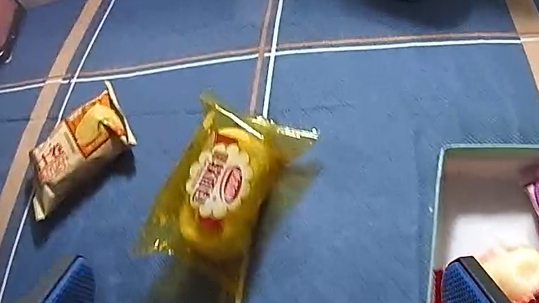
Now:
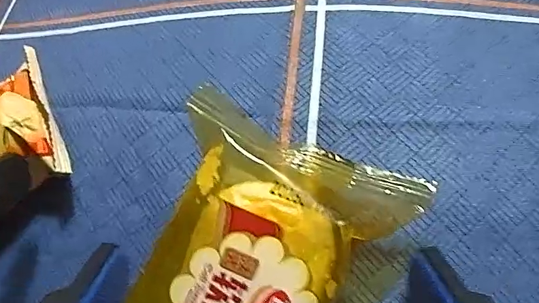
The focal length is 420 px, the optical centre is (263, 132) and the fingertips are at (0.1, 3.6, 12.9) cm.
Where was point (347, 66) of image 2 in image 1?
[284, 82]
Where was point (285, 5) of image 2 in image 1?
[254, 54]
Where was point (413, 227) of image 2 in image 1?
[314, 157]
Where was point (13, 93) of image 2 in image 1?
[101, 104]
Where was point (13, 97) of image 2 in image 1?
[101, 106]
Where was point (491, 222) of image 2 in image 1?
[357, 152]
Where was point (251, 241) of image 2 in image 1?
[225, 146]
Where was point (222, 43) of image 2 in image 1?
[218, 77]
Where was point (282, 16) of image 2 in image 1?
[252, 60]
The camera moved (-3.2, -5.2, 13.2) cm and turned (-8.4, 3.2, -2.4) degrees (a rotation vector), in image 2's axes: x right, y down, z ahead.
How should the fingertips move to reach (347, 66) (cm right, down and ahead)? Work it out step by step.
Match in image 1: (284, 82)
Lens distortion: small
With the camera's turn undone = (284, 82) rotated by (8.4, -3.2, 2.4) degrees = (264, 19)
Shift in x = 264 − 347 = -83 px
Pixels from centre = 264 − 263 = 1 px
Depth = (focal length × move right − pixels from centre × move ahead) ÷ shift = (420 × (-3.2) − 1 × 13.2) ÷ (-83) = (-1344 − 13.2) ÷ (-83) = -1357.2 ÷ (-83) = 16.4 cm
Right of the camera = (x − centre x) × depth ÷ focal length = (347 − 263) × 16.4 ÷ 420 = 3.3 cm
Down from the camera = (y − centre y) × depth ÷ focal length = (66 − 132) × 16.4 ÷ 420 = -2.6 cm
From the fingertips = (right, down, depth) − fingertips = (3.3, -2.6, 16.4) − (0.1, 3.6, 12.9) = (3.2, -6.2, 3.5) cm
Between the fingers? no
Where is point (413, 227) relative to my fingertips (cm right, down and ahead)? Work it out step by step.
Match in image 1: (314, 157)
Lens distortion: noticeable, but triangulation still works here
With the camera's turn undone = (314, 157) rotated by (8.4, -3.2, 2.4) degrees = (291, 97)
Shift in y = 97 − 227 = -130 px
Pixels from centre = 97 − 132 = -35 px
Depth = (focal length × move down − pixels from centre × move ahead) ÷ shift = (420 × (-5.2) − (-35) × 13.2) ÷ (-130) = (-2184 − (-462)) ÷ (-130) = -1722 ÷ (-130) = 13.2 cm
Right of the camera ≈ 5.0 cm
Down from the camera ≈ 3.2 cm
From the fingertips = (right, down, depth) − fingertips = (5.0, 3.2, 13.2) − (0.1, 3.6, 12.9) = (4.9, -0.4, 0.3) cm
Between the fingers? maybe
